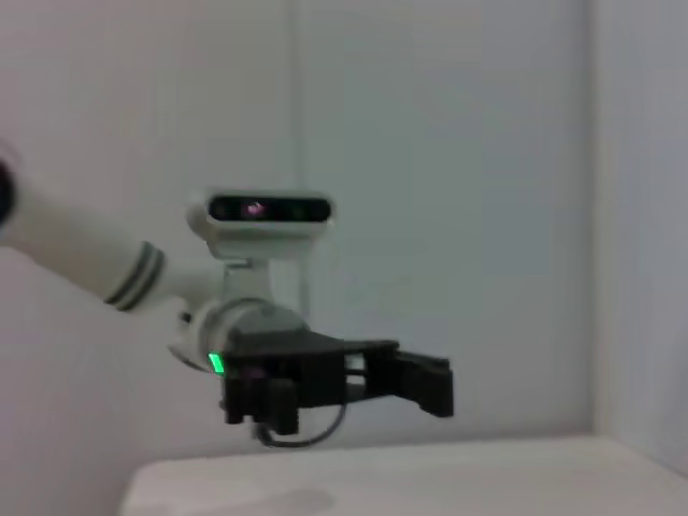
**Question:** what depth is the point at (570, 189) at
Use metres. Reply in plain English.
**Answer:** In this image, the depth of the point at (570, 189) is roughly 0.814 metres.

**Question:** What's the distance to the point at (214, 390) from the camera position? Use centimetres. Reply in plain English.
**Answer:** Looking through the camera, the point at (214, 390) is about 75.6 centimetres away.

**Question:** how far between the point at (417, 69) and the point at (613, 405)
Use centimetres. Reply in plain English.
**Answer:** The vector from the point at (417, 69) to the point at (613, 405) has a length of 48.3 centimetres.

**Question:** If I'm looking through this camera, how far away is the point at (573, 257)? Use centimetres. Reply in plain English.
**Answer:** The distance between the lens and the point at (573, 257) is 82.2 centimetres.

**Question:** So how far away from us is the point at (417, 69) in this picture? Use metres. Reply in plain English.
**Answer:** The point at (417, 69) is at a depth of 0.758 metres.

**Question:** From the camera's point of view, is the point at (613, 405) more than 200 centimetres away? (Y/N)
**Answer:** N.

